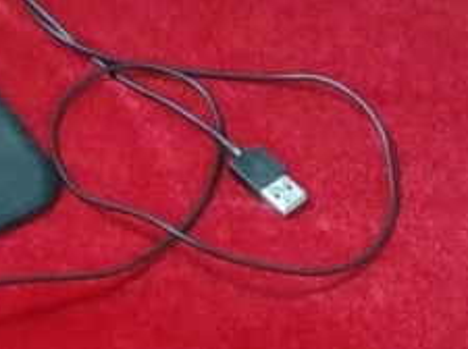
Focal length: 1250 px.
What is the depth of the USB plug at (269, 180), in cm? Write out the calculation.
Real size: about 3.1 cm
Endpoints: (238, 154), (300, 206)
Apparent size = sqrt((300 - 238)^2 + (206 - 154)^2) = 81 px
Distance from the camera = focal length * real size / apparent size = 1250 * 3.1 / 81 = 47.8 cm
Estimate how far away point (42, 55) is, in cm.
51.6
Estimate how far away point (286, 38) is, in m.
0.515
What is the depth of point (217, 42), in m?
0.516
